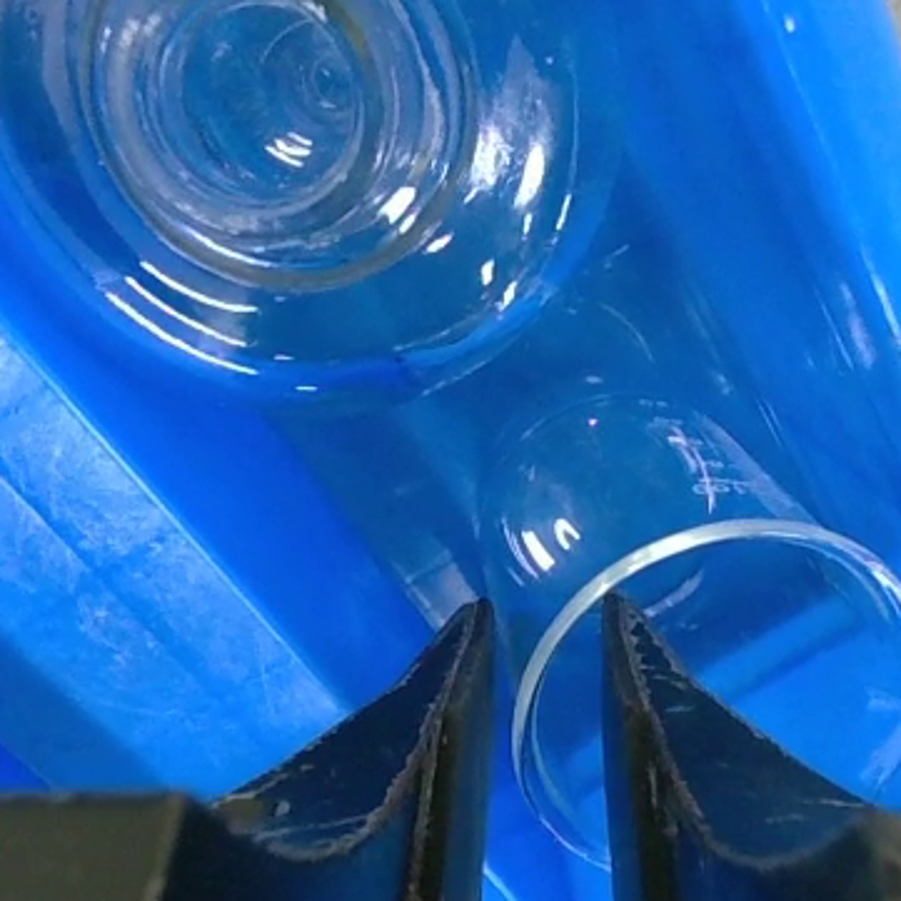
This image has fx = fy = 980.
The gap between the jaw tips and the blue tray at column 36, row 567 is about ten centimetres.
